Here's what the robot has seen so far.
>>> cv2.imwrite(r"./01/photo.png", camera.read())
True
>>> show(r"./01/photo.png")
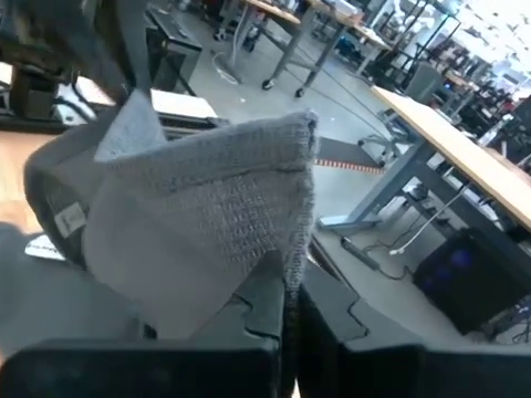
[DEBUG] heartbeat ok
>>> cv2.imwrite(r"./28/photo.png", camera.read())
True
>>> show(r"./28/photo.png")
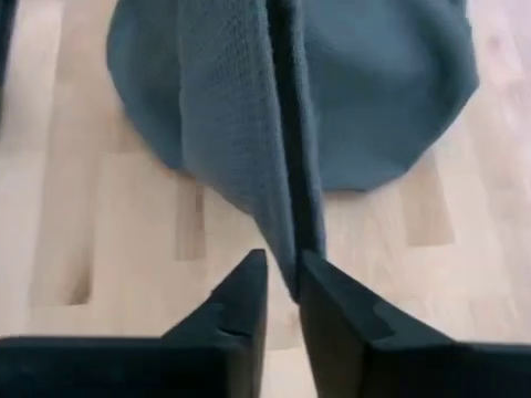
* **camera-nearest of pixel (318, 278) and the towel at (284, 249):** pixel (318, 278)
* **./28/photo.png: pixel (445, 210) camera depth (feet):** 1
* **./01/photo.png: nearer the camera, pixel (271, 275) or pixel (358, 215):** pixel (271, 275)
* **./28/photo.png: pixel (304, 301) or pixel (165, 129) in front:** pixel (304, 301)
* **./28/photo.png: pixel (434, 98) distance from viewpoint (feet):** 1
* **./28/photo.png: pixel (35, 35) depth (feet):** 1
